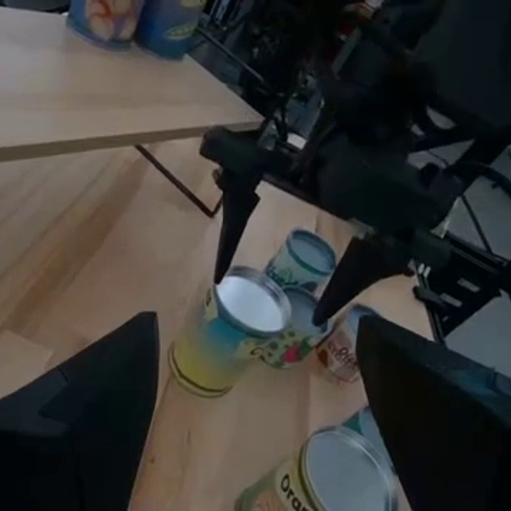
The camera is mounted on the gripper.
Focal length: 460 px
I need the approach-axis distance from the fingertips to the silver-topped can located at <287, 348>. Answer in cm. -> 28.8 centimetres.
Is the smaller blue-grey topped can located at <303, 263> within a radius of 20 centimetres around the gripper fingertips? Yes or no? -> No.
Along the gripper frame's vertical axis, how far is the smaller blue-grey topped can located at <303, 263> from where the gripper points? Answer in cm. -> Down by 10.7 centimetres.
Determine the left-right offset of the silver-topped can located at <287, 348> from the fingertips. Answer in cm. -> Right by 4.8 centimetres.
